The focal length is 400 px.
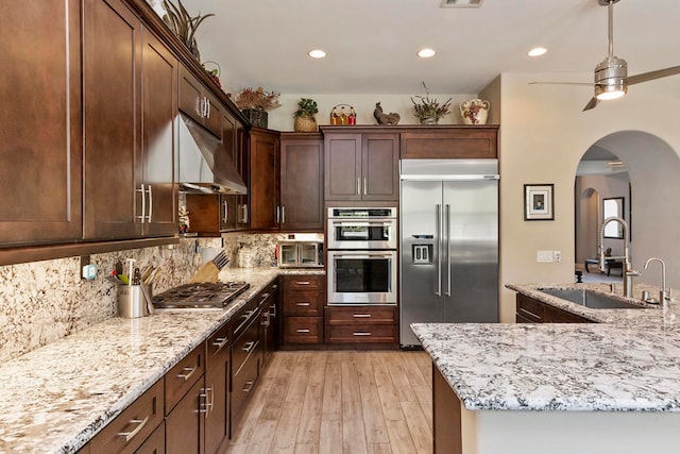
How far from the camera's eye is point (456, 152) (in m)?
4.41

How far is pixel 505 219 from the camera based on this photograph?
4352 millimetres

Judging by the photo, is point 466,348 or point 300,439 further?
point 300,439

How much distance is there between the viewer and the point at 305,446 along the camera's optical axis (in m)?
2.57

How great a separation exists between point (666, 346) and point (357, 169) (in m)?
3.24

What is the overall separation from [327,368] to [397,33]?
10.1ft

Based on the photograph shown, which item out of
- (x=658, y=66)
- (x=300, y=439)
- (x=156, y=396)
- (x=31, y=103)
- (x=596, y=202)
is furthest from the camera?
(x=596, y=202)

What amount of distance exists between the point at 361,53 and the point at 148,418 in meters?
3.32

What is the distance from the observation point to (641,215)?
485 cm

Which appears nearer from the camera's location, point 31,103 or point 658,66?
point 31,103

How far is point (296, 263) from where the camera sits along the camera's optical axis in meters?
4.67

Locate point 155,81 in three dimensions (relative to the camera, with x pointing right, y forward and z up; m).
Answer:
(-0.92, 2.00, 0.73)

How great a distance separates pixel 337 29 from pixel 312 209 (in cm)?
200

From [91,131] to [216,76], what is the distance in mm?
2044

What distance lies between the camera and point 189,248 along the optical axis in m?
3.47

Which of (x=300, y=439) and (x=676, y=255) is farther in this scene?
(x=676, y=255)

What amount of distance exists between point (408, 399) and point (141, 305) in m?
2.15

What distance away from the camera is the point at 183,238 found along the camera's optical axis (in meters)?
3.12

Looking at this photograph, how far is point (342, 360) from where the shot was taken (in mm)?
4141

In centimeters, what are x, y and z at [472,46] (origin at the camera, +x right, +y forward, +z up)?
(116, 353, 159)

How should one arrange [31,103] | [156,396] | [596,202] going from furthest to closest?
1. [596,202]
2. [156,396]
3. [31,103]

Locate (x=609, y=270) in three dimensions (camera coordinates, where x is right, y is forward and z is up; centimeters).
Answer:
(732, 1092, -118)

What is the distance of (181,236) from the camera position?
293cm
